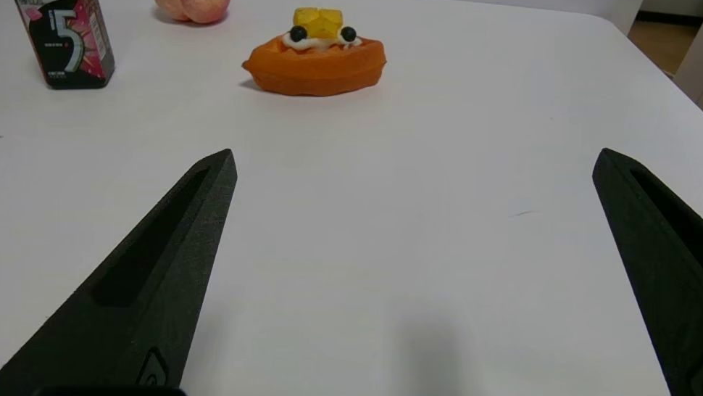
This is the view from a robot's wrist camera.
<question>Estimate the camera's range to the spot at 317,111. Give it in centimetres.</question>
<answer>37.2</answer>
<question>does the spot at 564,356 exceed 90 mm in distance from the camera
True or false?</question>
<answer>true</answer>
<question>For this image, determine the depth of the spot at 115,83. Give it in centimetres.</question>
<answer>38.5</answer>
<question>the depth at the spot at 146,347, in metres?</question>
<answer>0.080</answer>
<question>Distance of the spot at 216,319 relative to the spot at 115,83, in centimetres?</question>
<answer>25.6</answer>
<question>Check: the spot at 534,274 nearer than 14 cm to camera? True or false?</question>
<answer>false</answer>
